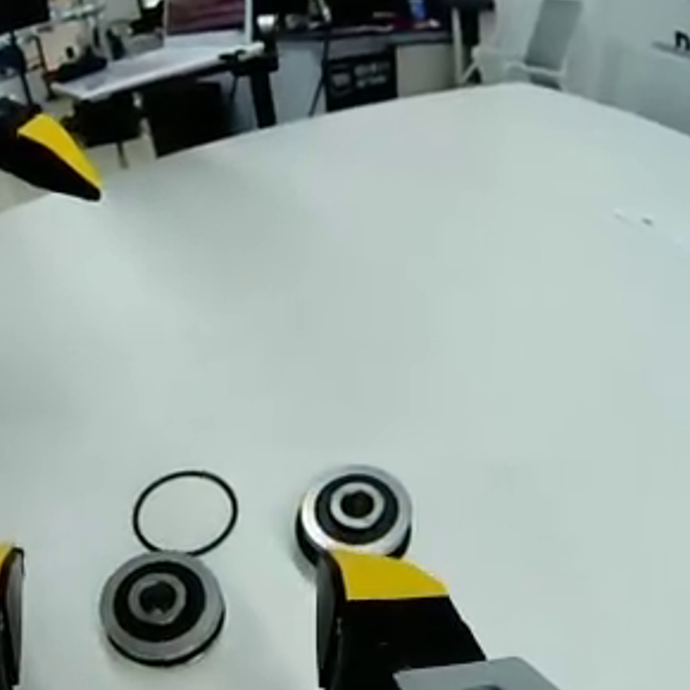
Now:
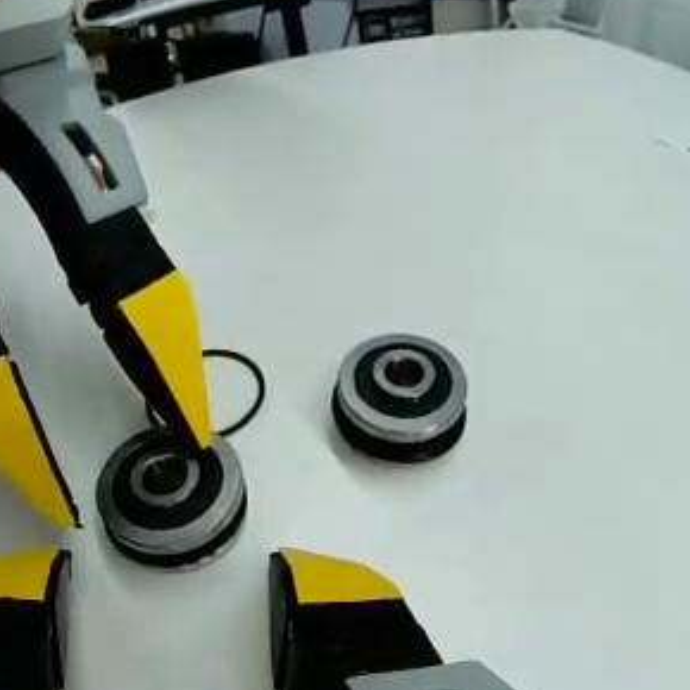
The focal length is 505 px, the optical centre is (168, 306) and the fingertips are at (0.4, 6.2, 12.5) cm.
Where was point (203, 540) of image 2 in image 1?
[191, 647]
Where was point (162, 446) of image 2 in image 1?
[154, 571]
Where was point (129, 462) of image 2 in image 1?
[127, 584]
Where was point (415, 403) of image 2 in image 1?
[366, 531]
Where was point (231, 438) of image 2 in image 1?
[207, 557]
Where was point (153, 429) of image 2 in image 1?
[145, 553]
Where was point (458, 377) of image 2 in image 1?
[404, 503]
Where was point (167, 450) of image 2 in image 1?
[158, 575]
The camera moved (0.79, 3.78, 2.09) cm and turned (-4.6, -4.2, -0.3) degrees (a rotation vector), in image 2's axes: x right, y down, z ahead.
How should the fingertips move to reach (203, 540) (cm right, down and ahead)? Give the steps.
In image 1: (191, 647)
Lens distortion: too large to triangulate
Depth ≈ 12.0 cm
Right of the camera ≈ 0.9 cm
Down from the camera ≈ 6.0 cm
Offset = (right, down, depth) - fingertips = (0.9, 6.0, 12.0) - (0.4, 6.2, 12.5) = (0.5, -0.2, -0.5) cm
Between the fingers? yes
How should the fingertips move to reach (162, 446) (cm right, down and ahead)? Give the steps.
In image 1: (154, 571)
Lens distortion: too large to triangulate
Depth ≈ 14.3 cm
Right of the camera = (x - centre x) * depth / focal length = (162 - 168) * 14.3 / 505 = -0.2 cm
Down from the camera = (y - centre y) * depth / focal length = (446 - 306) * 14.3 / 505 = 4.0 cm
Offset = (right, down, depth) - fingertips = (-0.2, 4.0, 14.3) - (0.4, 6.2, 12.5) = (-0.6, -2.2, 1.8) cm
Between the fingers? no
